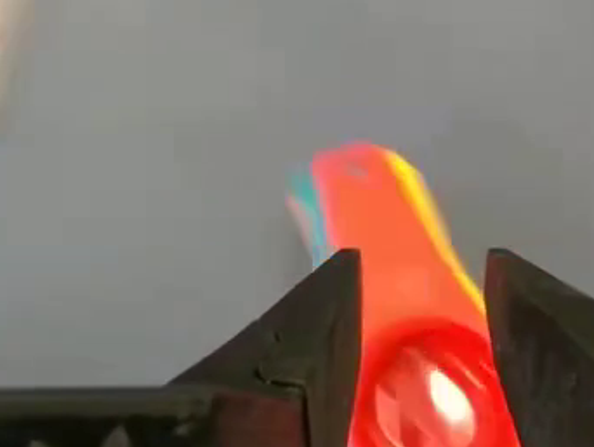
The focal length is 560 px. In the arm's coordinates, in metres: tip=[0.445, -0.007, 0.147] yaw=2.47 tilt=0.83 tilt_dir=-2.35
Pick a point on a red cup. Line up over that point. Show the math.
Red cup: pixel (410, 376)
Spot straight below the gripper: (377, 349)
Error right in the picture ~ 0.012 m
Error up in the picture ~ -0.007 m
Picture right, in the arm's axes = (cos(yaw), sin(yaw)) = (cos(2.47), sin(2.47)) = (-0.783, 0.622)
Picture up, in the arm's axes = (-sin(yaw), cos(yaw)) = (-0.622, -0.783)
Move = error right * picture right + error up * picture up = 0.012 * (-0.783, 0.622) + (-0.007) * (-0.622, -0.783) = (-0.005, 0.013) m
New position = tip + move = (0.445, -0.007) + (-0.005, 0.013) = (0.440, 0.006) m
Distance to move = sqrt((-0.005)**2 + 0.013**2) = 0.014 m
Lined up before moving (within 0.02 m)? 0.014 < 0.02, so yes
